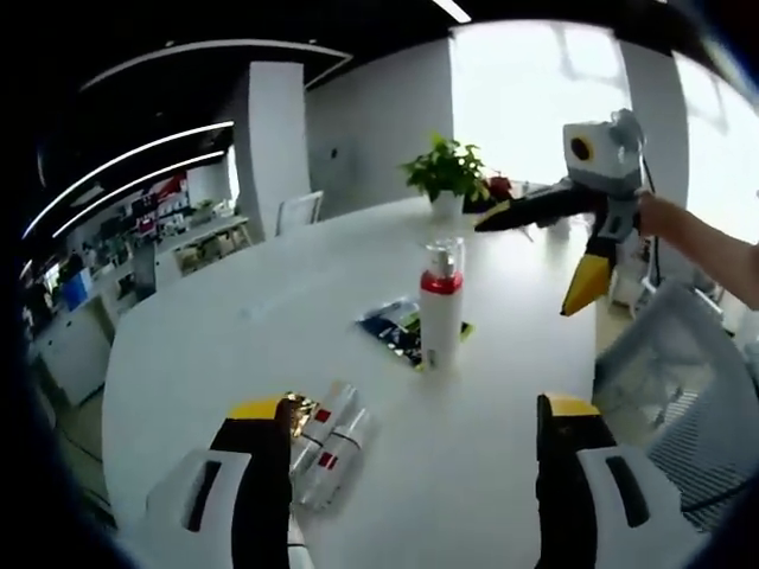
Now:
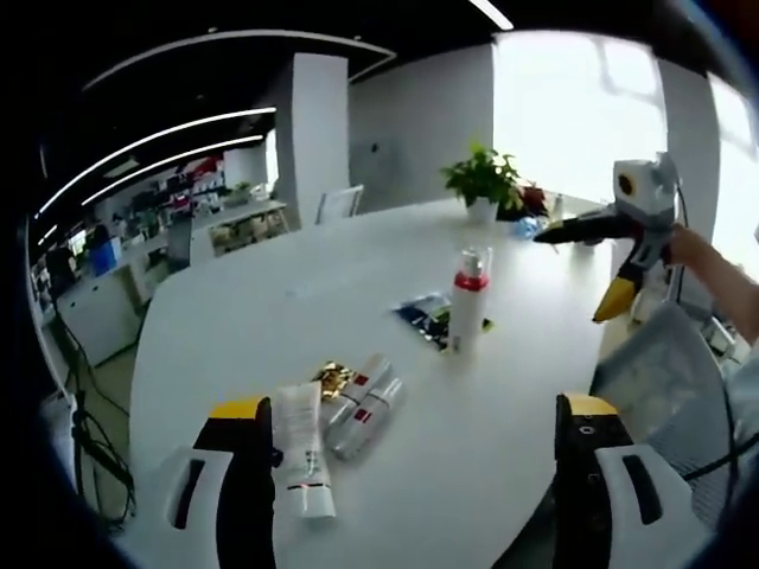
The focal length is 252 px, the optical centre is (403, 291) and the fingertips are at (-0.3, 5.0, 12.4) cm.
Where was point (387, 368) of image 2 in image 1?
[351, 397]
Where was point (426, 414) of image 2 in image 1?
[404, 447]
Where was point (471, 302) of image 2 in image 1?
[444, 307]
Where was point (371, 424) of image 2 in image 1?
[339, 470]
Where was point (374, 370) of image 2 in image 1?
[337, 401]
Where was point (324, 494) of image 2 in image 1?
[301, 555]
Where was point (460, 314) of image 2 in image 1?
[432, 322]
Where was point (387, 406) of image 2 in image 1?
[355, 444]
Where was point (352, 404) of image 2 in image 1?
[315, 447]
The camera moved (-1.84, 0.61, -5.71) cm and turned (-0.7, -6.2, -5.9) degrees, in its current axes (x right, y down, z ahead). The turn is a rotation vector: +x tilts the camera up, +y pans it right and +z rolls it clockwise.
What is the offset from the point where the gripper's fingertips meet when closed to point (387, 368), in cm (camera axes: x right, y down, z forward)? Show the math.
Same point in image 1: (351, 397)
Lens distortion: too large to triangulate
Depth ≈ 31.7 cm
Right of the camera ≈ -2.2 cm
Down from the camera ≈ 9.9 cm
Offset = (right, down, depth) - fingertips = (-2.2, 9.9, 31.7) - (-0.3, 5.0, 12.4) = (-1.9, 4.9, 19.3) cm
Would the fingertips close on that exact spot? no
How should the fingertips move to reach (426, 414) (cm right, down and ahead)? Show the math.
Same point in image 1: (404, 447)
Lens distortion: too large to triangulate
Depth ≈ 27.6 cm
Right of the camera ≈ 2.7 cm
Down from the camera ≈ 14.7 cm
Offset = (right, down, depth) - fingertips = (2.7, 14.7, 27.6) - (-0.3, 5.0, 12.4) = (3.0, 9.7, 15.2) cm
Would the fingertips close on that exact spot? no
